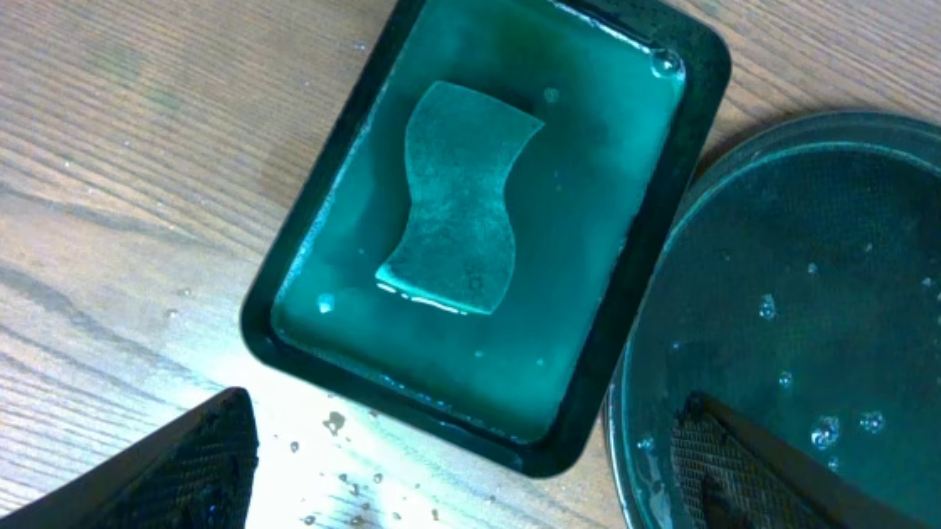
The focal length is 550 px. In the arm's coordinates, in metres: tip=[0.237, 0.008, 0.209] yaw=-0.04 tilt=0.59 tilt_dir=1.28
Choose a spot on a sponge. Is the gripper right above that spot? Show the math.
Sponge: at (464, 192)
Going straight down, the gripper lands at: (399, 330)
Offset right in the image ≈ 0.032 m
Offset up in the image ≈ 0.075 m
Image right, in the arm's axes = (cos(yaw), sin(yaw)) = (cos(-0.04), sin(-0.04)) = (0.999, -0.040)
Image up, in the arm's axes = (-sin(yaw), cos(yaw)) = (0.040, 0.999)
Move = offset right · image right + offset up · image up = 0.032 · (0.999, -0.040) + 0.075 · (0.040, 0.999) = (0.035, 0.074) m
Target = tip + move = (0.237, 0.008) + (0.035, 0.074) = (0.272, 0.082) m
Distance to move = √(0.035² + 0.074²) = 0.082 m
Lined up (within 0.02 m)? 0.082 ≥ 0.02, so no
